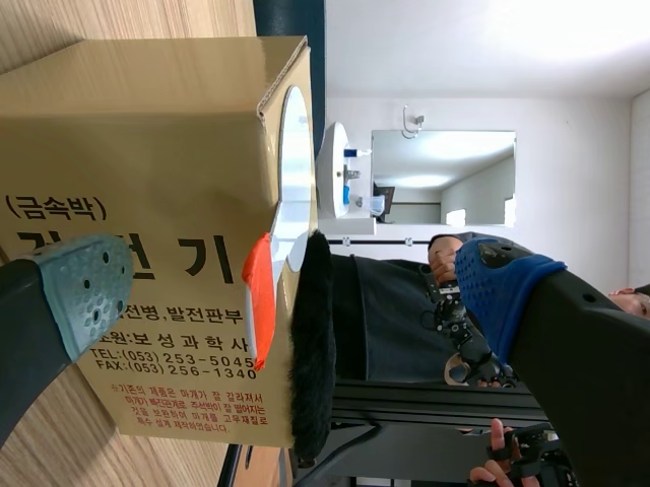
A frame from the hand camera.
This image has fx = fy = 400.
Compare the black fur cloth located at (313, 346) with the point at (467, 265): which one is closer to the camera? The point at (467, 265)
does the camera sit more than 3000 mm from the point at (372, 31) No
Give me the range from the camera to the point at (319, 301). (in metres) About 0.165 m
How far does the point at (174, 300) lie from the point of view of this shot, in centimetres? About 14.8 cm
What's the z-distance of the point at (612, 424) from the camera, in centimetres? About 6.2 cm
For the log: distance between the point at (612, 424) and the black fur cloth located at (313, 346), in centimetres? About 11.2 cm
